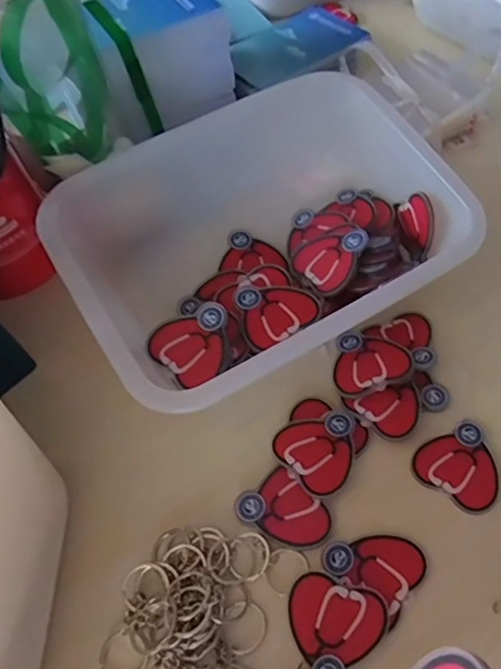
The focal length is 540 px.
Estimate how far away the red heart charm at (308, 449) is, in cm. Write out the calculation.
Edges: (330, 412), (330, 495)
Real size ~ 5.0 cm
Size in pixels = 495 - 412 = 83 px
Distance = focal length * real size / size in pixels = 540 * 5.0 / 83 = 32.5 cm
